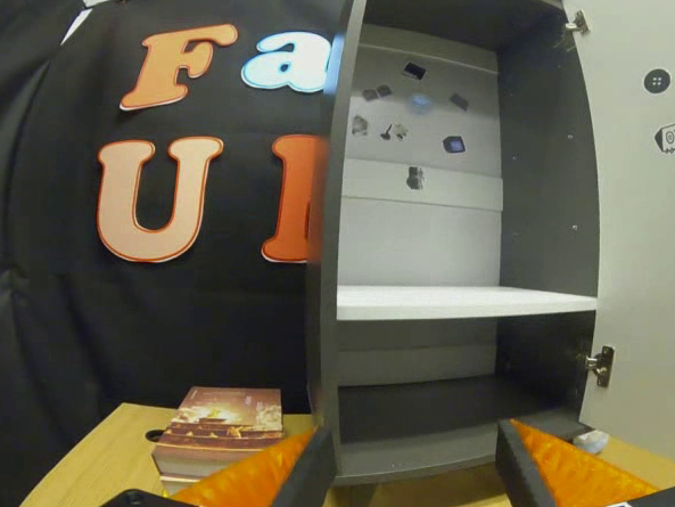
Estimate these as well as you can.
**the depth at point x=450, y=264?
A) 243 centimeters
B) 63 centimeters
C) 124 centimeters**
B

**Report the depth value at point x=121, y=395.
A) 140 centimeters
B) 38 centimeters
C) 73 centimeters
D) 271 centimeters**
C

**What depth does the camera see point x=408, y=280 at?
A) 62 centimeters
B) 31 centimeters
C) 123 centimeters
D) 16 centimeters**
A

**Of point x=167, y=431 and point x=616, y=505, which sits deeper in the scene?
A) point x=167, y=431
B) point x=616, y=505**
A

